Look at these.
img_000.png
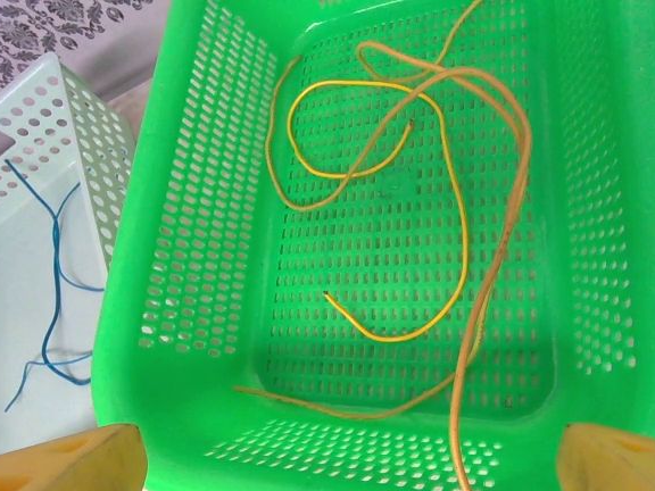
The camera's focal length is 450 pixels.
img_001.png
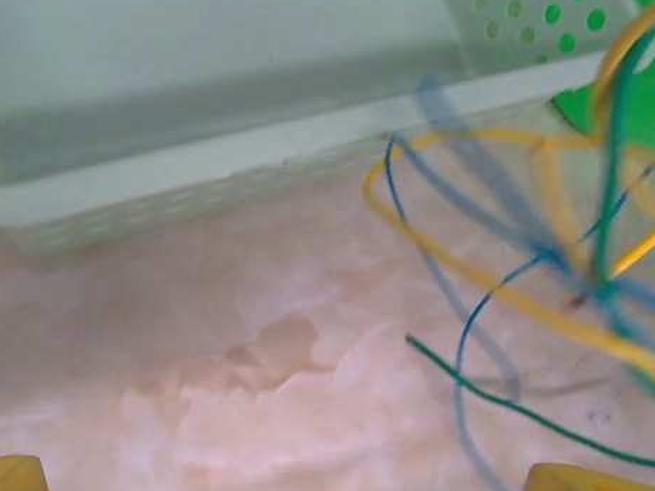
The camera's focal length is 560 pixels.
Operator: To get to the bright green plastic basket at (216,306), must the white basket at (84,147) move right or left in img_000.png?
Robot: right
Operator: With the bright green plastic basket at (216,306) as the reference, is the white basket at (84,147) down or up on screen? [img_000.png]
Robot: up
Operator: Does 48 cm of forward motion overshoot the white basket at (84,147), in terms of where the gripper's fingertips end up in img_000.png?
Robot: Yes.
